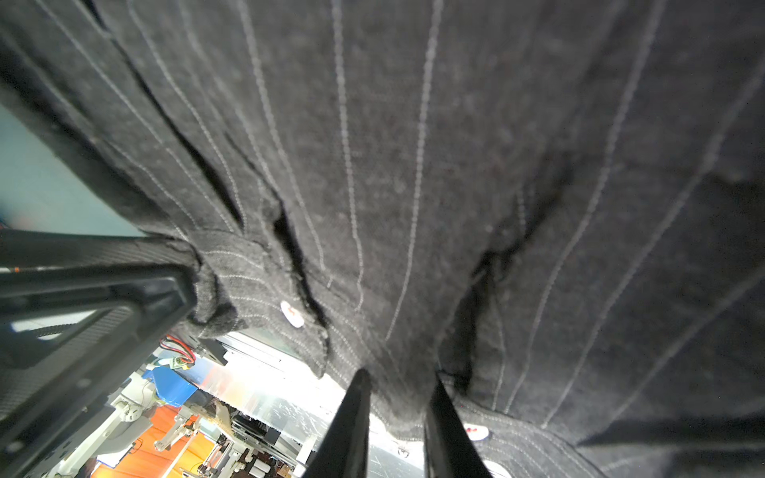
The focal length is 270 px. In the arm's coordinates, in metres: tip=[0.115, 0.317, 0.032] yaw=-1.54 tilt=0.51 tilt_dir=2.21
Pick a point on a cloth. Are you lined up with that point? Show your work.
Cloth: pixel (479, 178)
Going straight down, the gripper lands at: (384, 385)
Offset right in the picture ≈ 0.013 m
Offset up in the picture ≈ 0.076 m
Picture right, in the arm's axes = (cos(yaw), sin(yaw)) = (cos(-1.54), sin(-1.54)) = (0.031, -1.000)
Picture up, in the arm's axes = (-sin(yaw), cos(yaw)) = (1.000, 0.031)
Move = offset right × picture right + offset up × picture up = 0.013 × (0.031, -1.000) + 0.076 × (1.000, 0.031) = (0.076, -0.011) m
Goal = tip + move = (0.115, 0.317) + (0.076, -0.011) = (0.191, 0.306) m
Distance to move = √(0.076² + (-0.011)²) = 0.077 m
Lined up (within 0.02 m)? 0.077 ≥ 0.02, so no
